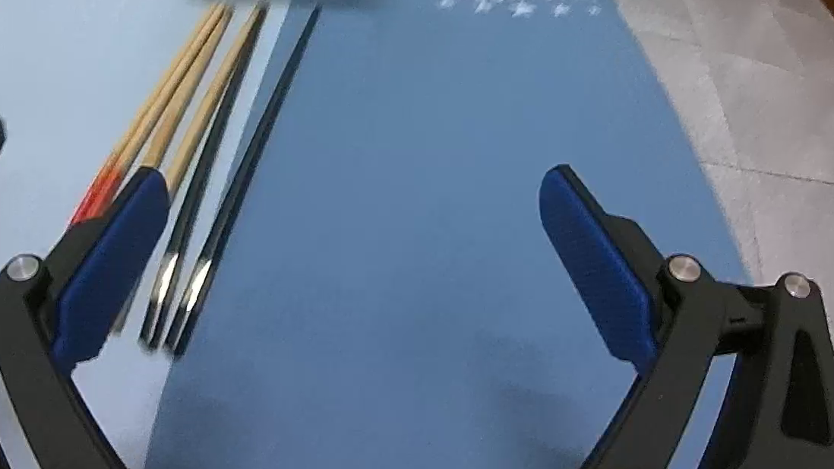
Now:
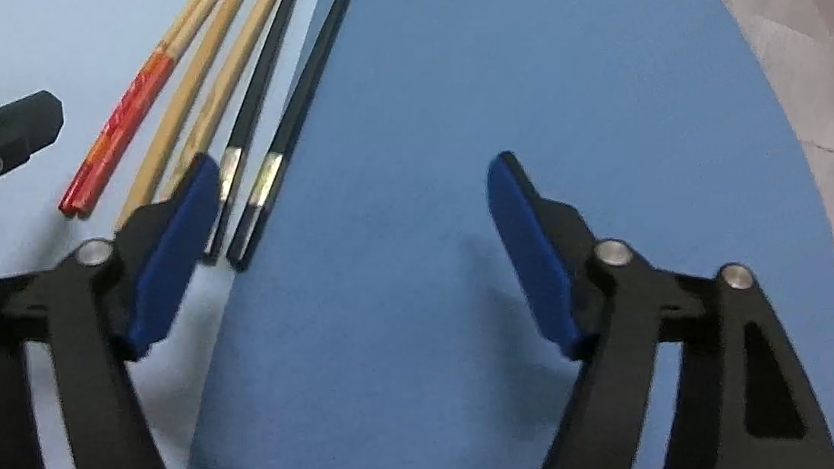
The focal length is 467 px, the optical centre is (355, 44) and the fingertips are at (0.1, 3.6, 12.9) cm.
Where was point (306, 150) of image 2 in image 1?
[233, 255]
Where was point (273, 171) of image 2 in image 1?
[203, 276]
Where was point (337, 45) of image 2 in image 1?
[265, 154]
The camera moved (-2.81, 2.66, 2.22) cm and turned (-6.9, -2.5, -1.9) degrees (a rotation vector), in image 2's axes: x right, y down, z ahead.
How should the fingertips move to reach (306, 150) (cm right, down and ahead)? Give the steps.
Same point in image 1: (233, 255)
Lens distortion: too large to triangulate
Depth ≈ 16.4 cm
Right of the camera = (x - centre x) * depth / focal length = (306 - 355) * 16.4 / 467 = -1.7 cm
Down from the camera = (y - centre y) * depth / focal length = (150 - 44) * 16.4 / 467 = 3.7 cm
Offset = (right, down, depth) - fingertips = (-1.7, 3.7, 16.4) - (0.1, 3.6, 12.9) = (-1.8, 0.1, 3.5) cm
Would the fingertips close on that exact spot? no
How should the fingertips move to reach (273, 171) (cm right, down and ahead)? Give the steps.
Same point in image 1: (203, 276)
Lens distortion: too large to triangulate
Depth ≈ 15.3 cm
Right of the camera ≈ -2.8 cm
Down from the camera ≈ 4.3 cm
Offset = (right, down, depth) - fingertips = (-2.8, 4.3, 15.3) - (0.1, 3.6, 12.9) = (-2.9, 0.7, 2.4) cm
Would the fingertips close on that exact spot? no
